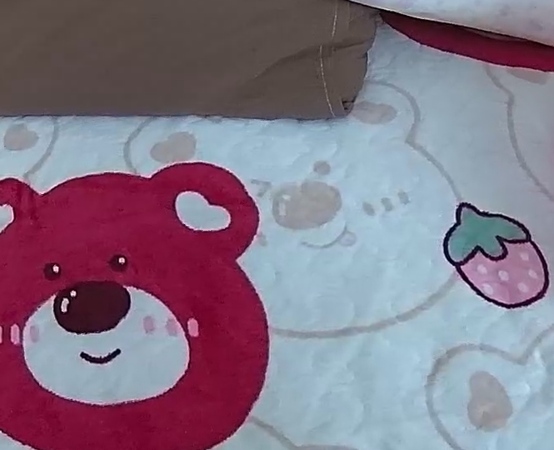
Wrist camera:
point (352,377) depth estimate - 36.1 centimeters
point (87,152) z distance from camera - 47.0 centimeters
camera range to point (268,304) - 39.4 centimeters
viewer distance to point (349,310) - 38.6 centimeters
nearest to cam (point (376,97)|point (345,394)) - point (345,394)
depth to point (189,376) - 37.2 centimeters
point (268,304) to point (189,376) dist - 6.8 centimeters
